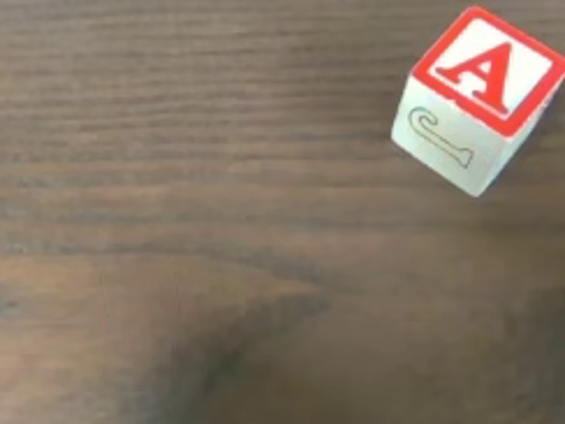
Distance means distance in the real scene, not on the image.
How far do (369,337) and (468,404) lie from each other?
0.028m

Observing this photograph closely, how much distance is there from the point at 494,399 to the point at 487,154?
0.194ft

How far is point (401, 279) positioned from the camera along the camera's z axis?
194 millimetres

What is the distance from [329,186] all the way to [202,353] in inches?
2.23

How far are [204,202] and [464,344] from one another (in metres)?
0.075

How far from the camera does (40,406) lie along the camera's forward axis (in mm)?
176

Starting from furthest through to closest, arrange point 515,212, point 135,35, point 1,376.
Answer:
point 135,35, point 515,212, point 1,376

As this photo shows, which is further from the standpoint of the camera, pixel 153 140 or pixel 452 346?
pixel 153 140

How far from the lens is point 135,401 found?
177 millimetres

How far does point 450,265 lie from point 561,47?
0.264 feet

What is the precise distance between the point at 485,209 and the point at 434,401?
54 millimetres

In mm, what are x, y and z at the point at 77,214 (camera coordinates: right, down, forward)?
(-55, 1, 198)

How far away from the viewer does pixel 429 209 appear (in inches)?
7.99

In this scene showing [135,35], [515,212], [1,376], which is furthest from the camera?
[135,35]

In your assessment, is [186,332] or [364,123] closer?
[186,332]

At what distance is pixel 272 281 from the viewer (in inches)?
7.57

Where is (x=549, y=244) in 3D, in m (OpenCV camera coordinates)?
(0.069, 0.008, 0.200)

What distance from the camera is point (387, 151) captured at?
0.210 m

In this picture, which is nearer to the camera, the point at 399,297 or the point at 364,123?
the point at 399,297

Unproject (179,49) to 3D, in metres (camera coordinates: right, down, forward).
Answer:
(-0.031, -0.048, 0.223)

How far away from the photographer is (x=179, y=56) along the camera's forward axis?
0.222 meters

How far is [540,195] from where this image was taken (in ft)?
0.675

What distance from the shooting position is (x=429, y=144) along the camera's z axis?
201mm
